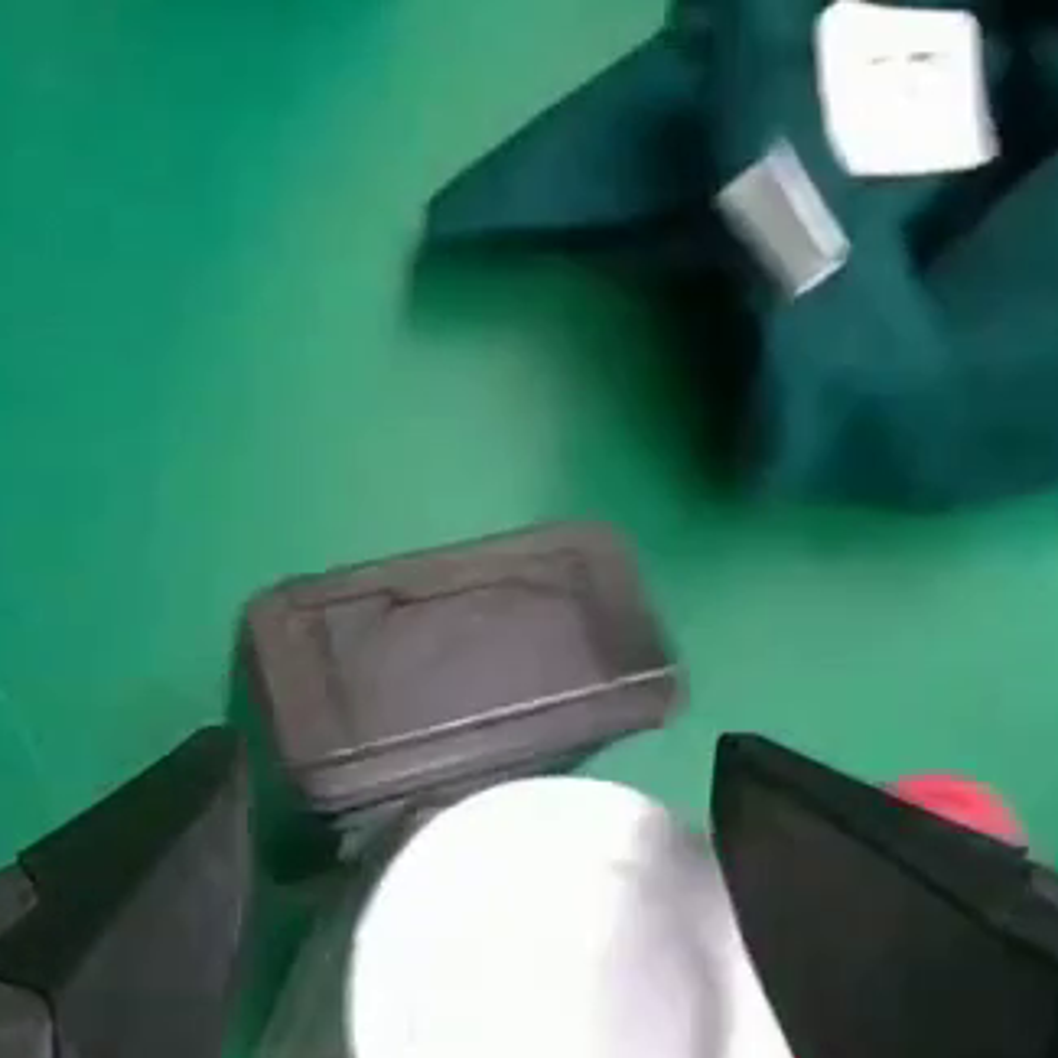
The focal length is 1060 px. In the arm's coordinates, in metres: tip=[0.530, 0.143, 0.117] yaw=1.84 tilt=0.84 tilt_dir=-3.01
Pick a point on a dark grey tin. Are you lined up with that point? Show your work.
Dark grey tin: at (457, 665)
Going straight down, the gripper lands at: (497, 771)
Offset right in the image ≈ 0.002 m
Offset up in the image ≈ 0.022 m
Image right, in the arm's axes = (cos(yaw), sin(yaw)) = (cos(1.84), sin(1.84)) = (-0.266, 0.964)
Image up, in the arm's axes = (-sin(yaw), cos(yaw)) = (-0.964, -0.266)
Move = offset right · image right + offset up · image up = 0.002 · (-0.266, 0.964) + 0.022 · (-0.964, -0.266) = (-0.022, -0.004) m
New position = tip + move = (0.530, 0.143) + (-0.022, -0.004) = (0.508, 0.139) m
Length of the move = √((-0.022)² + (-0.004)²) = 0.022 m
Lined up (within 0.02 m)? 0.022 ≥ 0.02, so no
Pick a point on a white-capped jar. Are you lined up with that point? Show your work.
White-capped jar: at (558, 974)
Going straight down, the gripper lands at: (497, 771)
Offset right in the image ≈ 0.006 m
Offset up in the image ≈ -0.019 m
Image right, in the arm's axes = (cos(yaw), sin(yaw)) = (cos(1.84), sin(1.84)) = (-0.266, 0.964)
Image up, in the arm's axes = (-sin(yaw), cos(yaw)) = (-0.964, -0.266)
Move = offset right · image right + offset up · image up = 0.006 · (-0.266, 0.964) + (-0.019) · (-0.964, -0.266) = (0.017, 0.011) m
New position = tip + move = (0.530, 0.143) + (0.017, 0.011) = (0.547, 0.154) m
Length of the move = √(0.017² + 0.011²) = 0.02025 m
Lined up (within 0.02 m)? 0.02025 ≥ 0.02, so no
